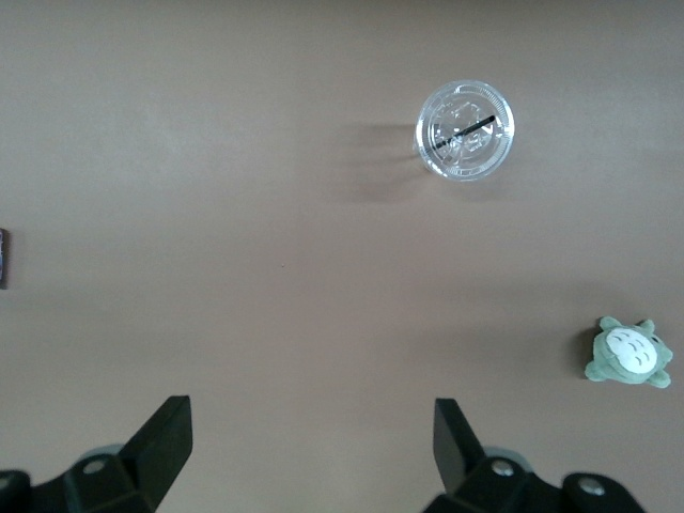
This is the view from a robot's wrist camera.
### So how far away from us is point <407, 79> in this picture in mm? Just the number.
538

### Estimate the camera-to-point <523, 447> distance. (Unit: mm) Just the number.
619

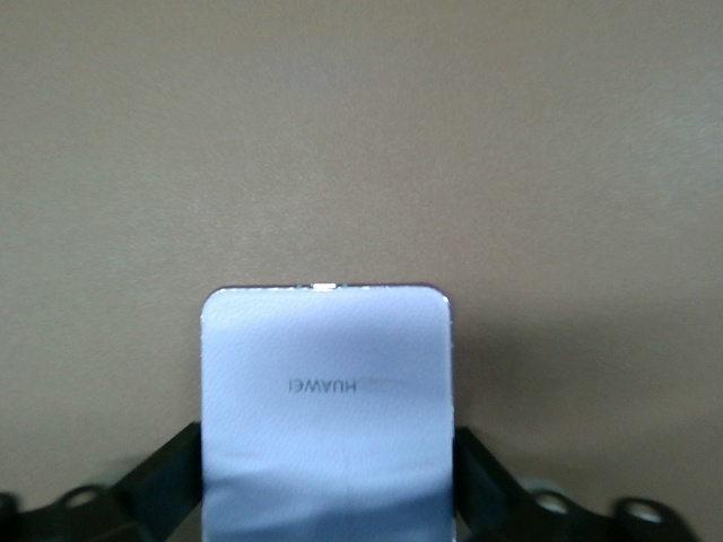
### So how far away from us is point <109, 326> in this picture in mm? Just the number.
149

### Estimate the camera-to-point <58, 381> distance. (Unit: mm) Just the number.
148

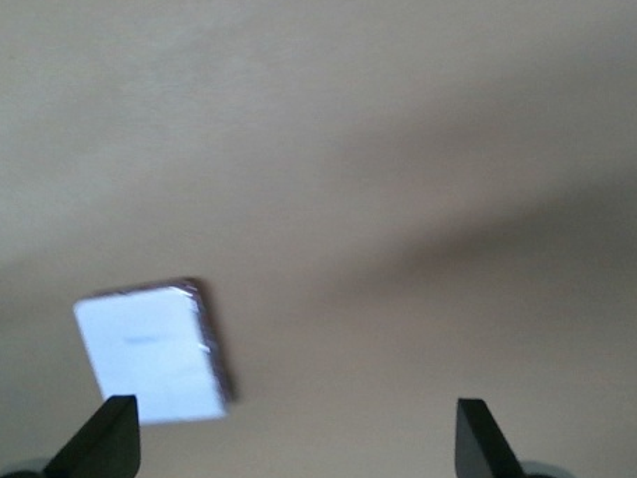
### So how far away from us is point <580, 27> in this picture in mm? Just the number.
257

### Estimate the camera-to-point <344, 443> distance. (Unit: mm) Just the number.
341

